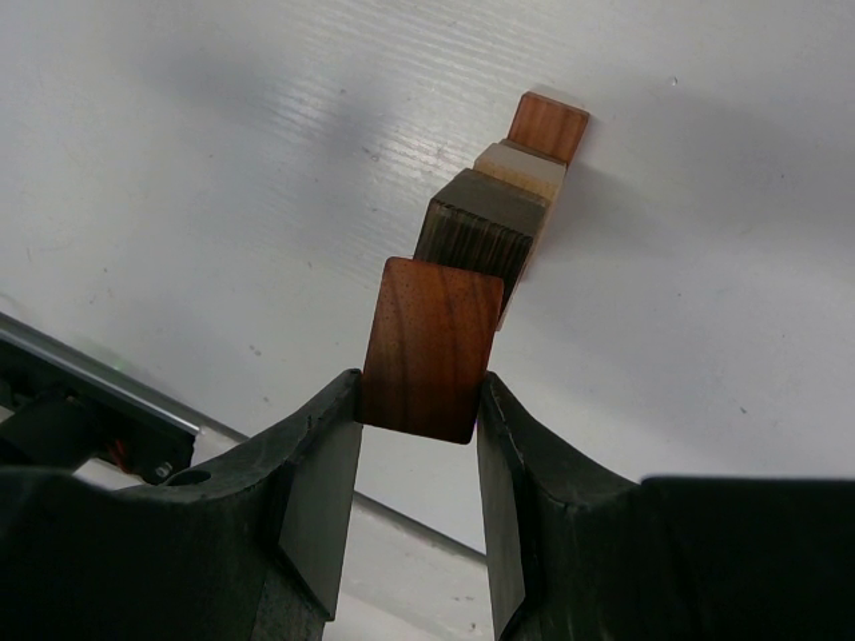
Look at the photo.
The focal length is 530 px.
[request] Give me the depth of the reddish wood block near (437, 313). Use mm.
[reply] 128
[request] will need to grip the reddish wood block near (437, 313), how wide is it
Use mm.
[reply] 29
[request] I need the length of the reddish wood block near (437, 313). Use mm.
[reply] 43
